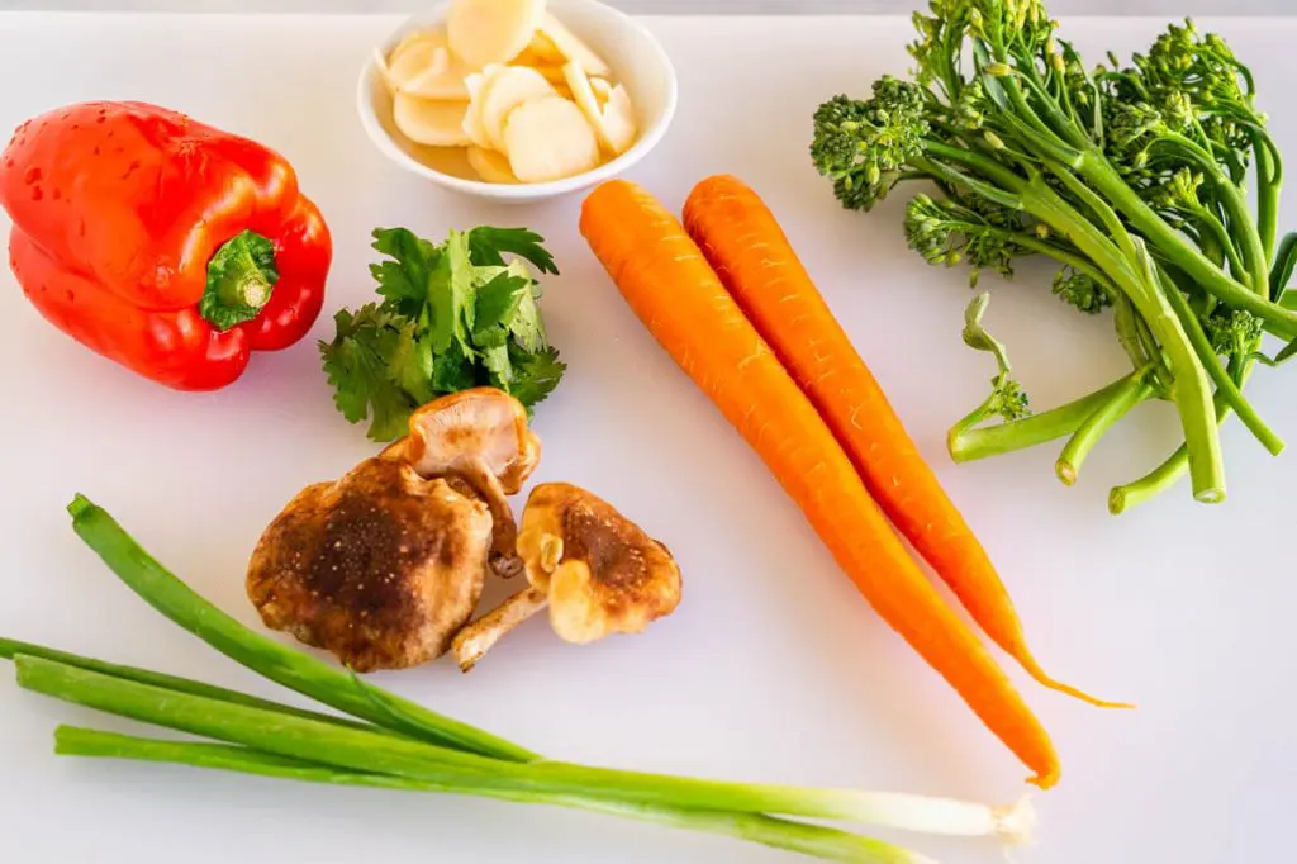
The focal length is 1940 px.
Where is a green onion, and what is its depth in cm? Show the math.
Position in the image: (489, 772)
Opposite edges: (22, 679), (1018, 826)
Size in the image = sqrt((1018 - 22)^2 + (826 - 679)^2) = 1007 px
True size ≈ 25.6 cm
Depth = focal length * true size / size in the image = 1940 * 25.6 / 1007 = 49.3 cm
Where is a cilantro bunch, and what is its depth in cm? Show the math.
Position in the image: (443, 327)
Opposite edges: (332, 384), (555, 267)
Size in the image = sqrt((555 - 332)^2 + (384 - 267)^2) = 252 px
True size ≈ 7.4 cm
Depth = focal length * true size / size in the image = 1940 * 7.4 / 252 = 57.0 cm
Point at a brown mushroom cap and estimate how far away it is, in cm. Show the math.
Position in the image: (374, 564)
Opposite edges: (247, 588), (488, 544)
Size in the image = sqrt((488 - 247)^2 + (588 - 544)^2) = 245 px
True size ≈ 6.6 cm
Depth = focal length * true size / size in the image = 1940 * 6.6 / 245 = 52.3 cm
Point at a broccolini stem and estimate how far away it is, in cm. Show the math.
Position in the image: (1183, 383)
Opposite edges: (1139, 237), (1220, 499)
Size in the image = sqrt((1220 - 1139)^2 + (499 - 237)^2) = 274 px
True size ≈ 8.0 cm
Depth = focal length * true size / size in the image = 1940 * 8.0 / 274 = 56.6 cm
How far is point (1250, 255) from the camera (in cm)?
59.9
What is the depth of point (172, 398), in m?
0.601
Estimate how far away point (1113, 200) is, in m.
0.596
